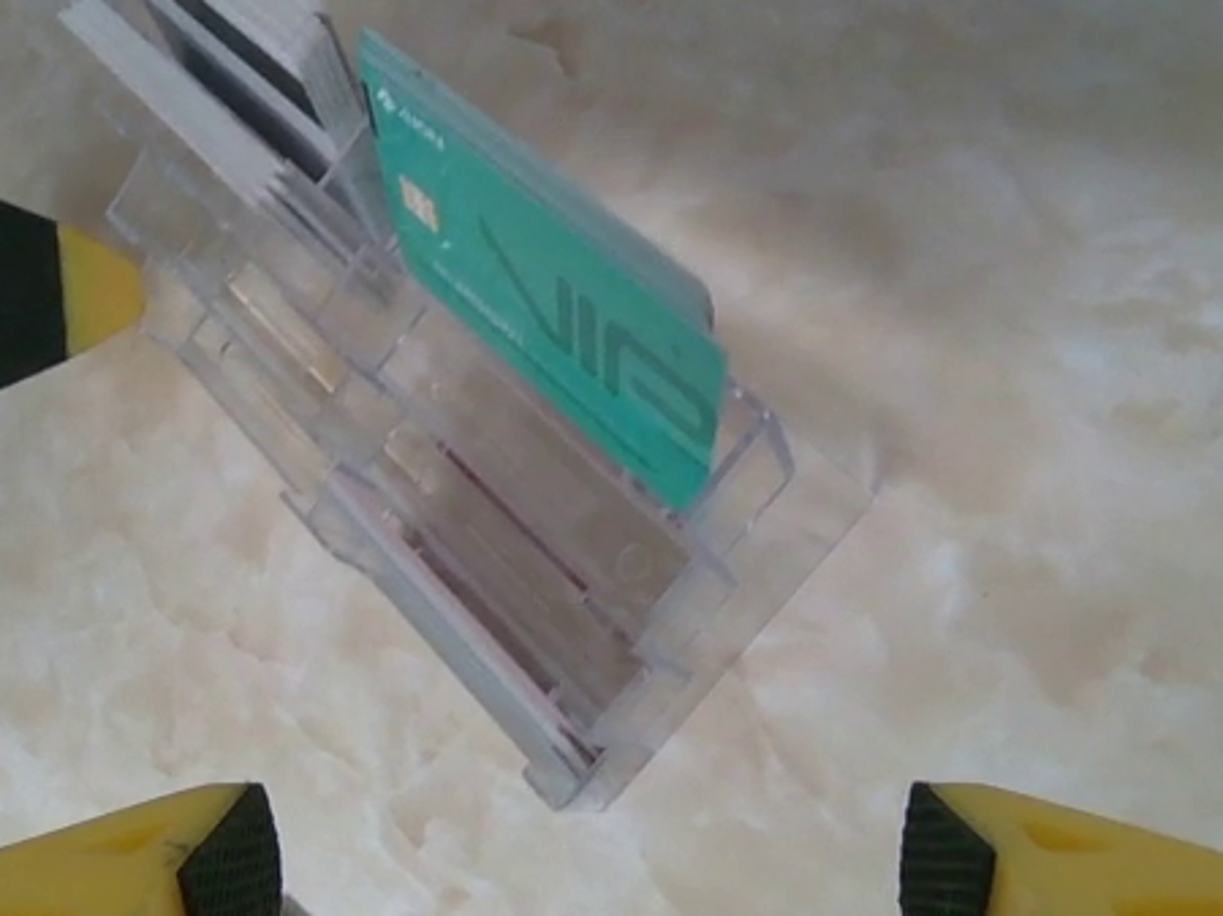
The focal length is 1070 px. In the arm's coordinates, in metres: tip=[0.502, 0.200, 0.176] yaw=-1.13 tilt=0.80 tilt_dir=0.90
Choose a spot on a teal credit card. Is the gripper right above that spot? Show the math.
Teal credit card: at (544, 273)
Where the gripper would land: (887, 755)
Offset right in the picture ≈ -0.031 m
Offset up in the picture ≈ 0.079 m
Picture right, in the arm's axes = (cos(yaw), sin(yaw)) = (cos(-1.13), sin(-1.13)) = (0.427, -0.904)
Picture up, in the arm's axes = (-sin(yaw), cos(yaw)) = (0.904, 0.427)
Move = offset right × picture right + offset up × picture up = -0.031 × (0.427, -0.904) + 0.079 × (0.904, 0.427) = (0.058, 0.062) m
Goal = tip + move = (0.502, 0.200) + (0.058, 0.062) = (0.560, 0.262) m
Distance to move = √(0.058² + 0.062²) = 0.085 m
Lined up (within 0.02 m)? 0.085 ≥ 0.02, so no
